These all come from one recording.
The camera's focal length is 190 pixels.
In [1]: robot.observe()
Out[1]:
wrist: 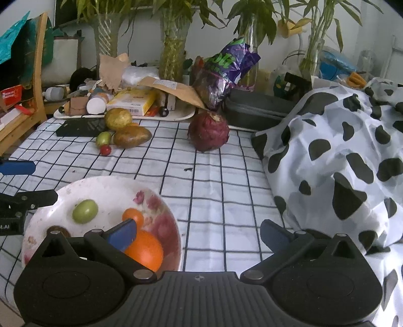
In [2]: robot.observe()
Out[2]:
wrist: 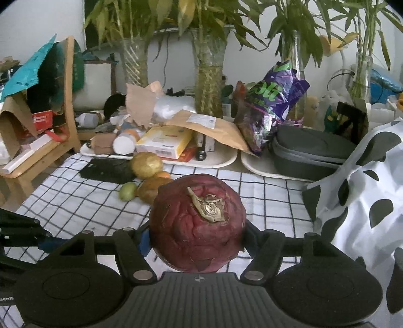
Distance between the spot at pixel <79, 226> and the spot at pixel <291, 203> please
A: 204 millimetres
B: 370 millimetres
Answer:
B
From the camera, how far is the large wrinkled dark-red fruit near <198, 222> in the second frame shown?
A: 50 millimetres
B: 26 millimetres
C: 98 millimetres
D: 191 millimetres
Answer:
C
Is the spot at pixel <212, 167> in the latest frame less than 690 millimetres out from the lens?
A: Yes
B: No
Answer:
A
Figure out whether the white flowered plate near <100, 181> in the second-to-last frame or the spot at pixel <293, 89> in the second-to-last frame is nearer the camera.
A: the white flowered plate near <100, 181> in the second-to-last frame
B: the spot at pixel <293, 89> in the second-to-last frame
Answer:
A
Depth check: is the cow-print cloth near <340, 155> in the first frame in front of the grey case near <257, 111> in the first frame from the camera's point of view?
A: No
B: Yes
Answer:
B
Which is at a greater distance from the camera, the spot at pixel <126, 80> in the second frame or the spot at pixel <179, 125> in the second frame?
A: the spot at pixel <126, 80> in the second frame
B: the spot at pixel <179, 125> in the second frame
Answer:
A
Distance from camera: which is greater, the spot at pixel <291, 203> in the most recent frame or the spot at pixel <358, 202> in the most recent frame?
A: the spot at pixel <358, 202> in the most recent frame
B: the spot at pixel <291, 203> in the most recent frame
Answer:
B
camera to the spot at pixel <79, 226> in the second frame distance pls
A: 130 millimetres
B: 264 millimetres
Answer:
B
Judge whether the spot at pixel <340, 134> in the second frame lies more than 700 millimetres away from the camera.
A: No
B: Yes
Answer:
A
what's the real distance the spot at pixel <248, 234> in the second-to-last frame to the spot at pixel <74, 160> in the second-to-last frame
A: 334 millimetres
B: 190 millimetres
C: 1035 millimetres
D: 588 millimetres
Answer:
A
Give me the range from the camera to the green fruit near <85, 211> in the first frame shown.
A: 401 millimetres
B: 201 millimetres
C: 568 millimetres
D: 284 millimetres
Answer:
B
